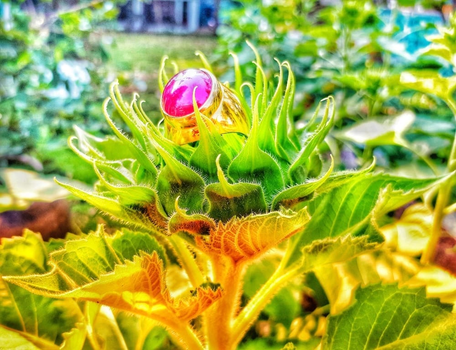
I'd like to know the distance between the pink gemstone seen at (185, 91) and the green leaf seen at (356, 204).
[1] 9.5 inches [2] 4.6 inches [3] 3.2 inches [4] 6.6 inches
3
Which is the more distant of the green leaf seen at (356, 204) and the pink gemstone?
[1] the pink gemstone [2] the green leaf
2
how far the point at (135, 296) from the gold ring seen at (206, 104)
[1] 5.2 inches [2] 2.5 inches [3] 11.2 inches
2
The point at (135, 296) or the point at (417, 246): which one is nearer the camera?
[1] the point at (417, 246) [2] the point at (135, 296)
2
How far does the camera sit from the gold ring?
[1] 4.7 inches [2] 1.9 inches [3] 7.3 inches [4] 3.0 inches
3
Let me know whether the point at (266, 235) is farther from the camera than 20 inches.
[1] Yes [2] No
2
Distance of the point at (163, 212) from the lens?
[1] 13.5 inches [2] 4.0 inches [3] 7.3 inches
3
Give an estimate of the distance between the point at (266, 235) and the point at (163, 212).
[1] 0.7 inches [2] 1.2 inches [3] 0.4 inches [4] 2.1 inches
2
